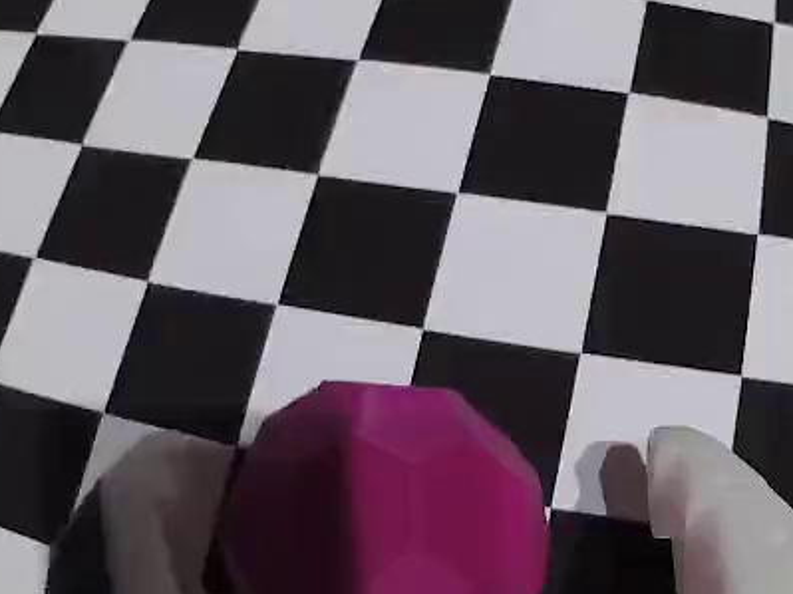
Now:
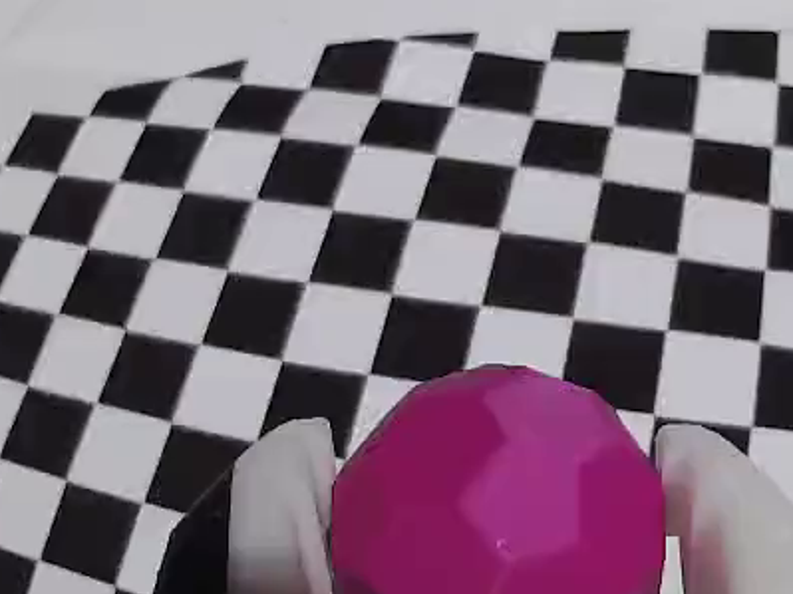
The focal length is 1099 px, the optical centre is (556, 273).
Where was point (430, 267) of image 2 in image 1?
[381, 128]
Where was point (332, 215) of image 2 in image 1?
[237, 56]
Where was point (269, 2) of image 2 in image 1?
out of view
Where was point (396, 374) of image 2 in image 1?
[318, 306]
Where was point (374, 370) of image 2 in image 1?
[285, 298]
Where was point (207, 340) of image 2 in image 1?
[43, 253]
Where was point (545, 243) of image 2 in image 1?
[561, 93]
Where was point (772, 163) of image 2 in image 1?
out of view
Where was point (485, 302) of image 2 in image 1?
[465, 189]
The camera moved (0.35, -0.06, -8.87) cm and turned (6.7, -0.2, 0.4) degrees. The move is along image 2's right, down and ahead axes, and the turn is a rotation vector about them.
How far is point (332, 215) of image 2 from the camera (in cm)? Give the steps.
Match in image 1: (237, 56)
Lens distortion: too large to triangulate
Depth by eye ≈ 25.1 cm
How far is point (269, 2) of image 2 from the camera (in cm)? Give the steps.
Match in image 1: out of view, so can't triangulate
Depth by eye ≈ 29.6 cm
